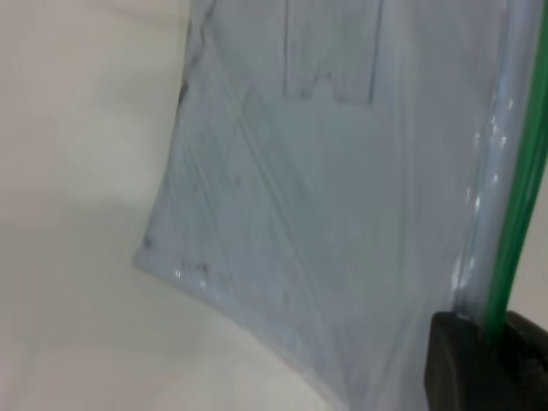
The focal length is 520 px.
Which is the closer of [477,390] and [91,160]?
[477,390]

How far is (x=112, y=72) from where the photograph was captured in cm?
33.3

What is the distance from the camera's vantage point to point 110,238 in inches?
12.00

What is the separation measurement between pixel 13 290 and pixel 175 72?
0.161 meters

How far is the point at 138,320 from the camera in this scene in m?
0.291

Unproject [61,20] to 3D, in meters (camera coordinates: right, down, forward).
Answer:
(-0.137, -0.125, 0.346)

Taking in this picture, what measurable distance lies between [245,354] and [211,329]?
0.91 inches

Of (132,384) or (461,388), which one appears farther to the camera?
(132,384)

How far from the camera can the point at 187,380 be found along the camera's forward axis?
28.0 cm

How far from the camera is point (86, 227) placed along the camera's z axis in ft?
1.009

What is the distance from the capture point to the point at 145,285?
0.297m

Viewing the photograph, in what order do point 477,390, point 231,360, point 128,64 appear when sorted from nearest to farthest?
point 477,390, point 231,360, point 128,64

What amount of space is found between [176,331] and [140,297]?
29 mm

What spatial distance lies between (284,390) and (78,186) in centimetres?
16.9

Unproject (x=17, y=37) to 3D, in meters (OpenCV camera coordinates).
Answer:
(-0.166, -0.114, 0.346)

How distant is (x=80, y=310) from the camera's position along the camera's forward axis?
0.968 ft

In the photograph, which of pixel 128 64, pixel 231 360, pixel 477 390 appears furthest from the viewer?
pixel 128 64

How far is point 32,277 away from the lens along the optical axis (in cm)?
30.3

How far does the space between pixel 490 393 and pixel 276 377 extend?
199 millimetres

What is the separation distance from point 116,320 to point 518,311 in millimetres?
216

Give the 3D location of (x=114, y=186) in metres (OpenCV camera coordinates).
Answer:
(-0.093, -0.014, 0.313)

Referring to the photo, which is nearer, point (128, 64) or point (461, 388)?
point (461, 388)

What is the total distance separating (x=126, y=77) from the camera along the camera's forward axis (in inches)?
13.03
